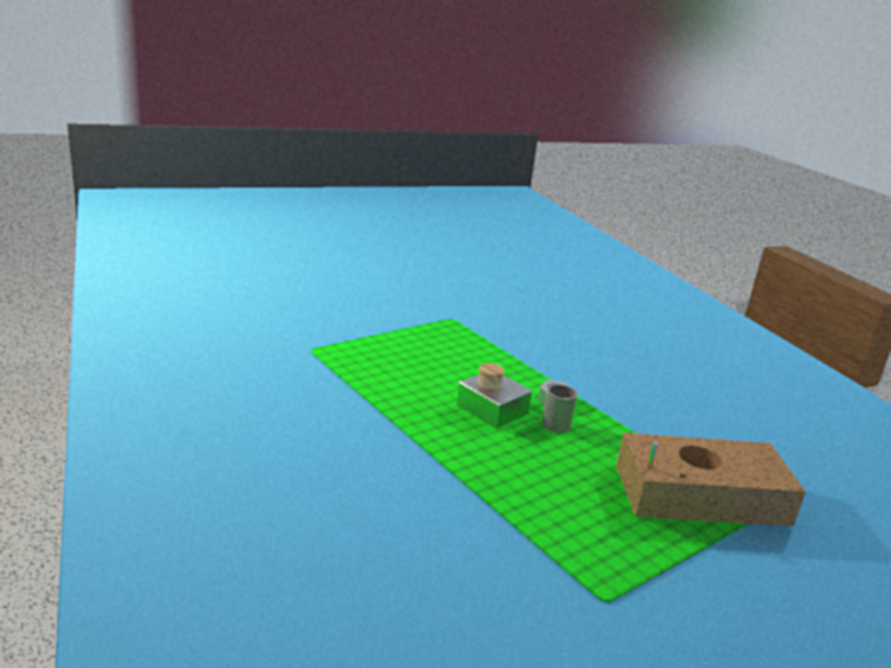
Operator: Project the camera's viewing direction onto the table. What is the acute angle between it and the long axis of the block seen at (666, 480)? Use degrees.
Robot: 86°
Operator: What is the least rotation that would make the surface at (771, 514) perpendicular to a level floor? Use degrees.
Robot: 0°
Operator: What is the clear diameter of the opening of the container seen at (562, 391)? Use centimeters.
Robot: 3.2 cm
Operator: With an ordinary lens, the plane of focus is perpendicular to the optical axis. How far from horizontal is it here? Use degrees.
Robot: 65°
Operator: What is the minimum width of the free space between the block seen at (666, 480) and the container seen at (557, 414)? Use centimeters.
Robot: 8.0 cm
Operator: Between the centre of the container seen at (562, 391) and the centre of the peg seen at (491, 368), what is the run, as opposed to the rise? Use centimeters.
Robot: 9.0 cm
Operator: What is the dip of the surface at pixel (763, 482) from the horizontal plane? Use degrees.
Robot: 2°
